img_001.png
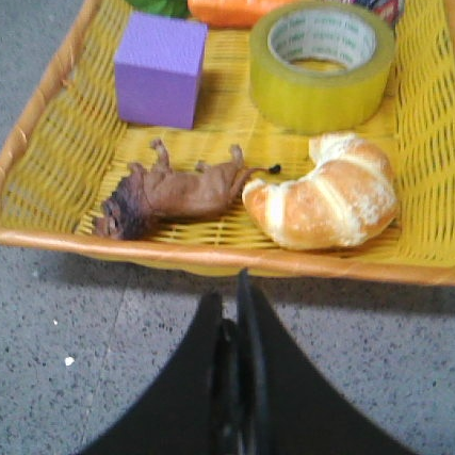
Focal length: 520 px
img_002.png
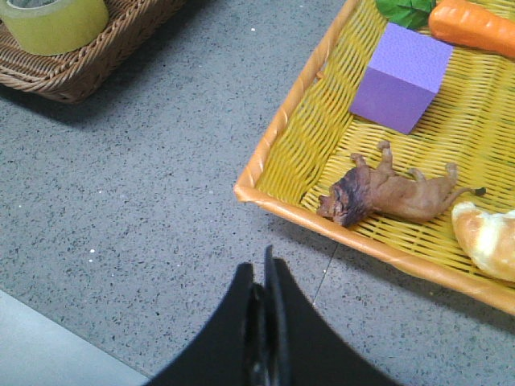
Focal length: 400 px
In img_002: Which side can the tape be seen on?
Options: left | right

left

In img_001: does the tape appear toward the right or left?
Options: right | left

right

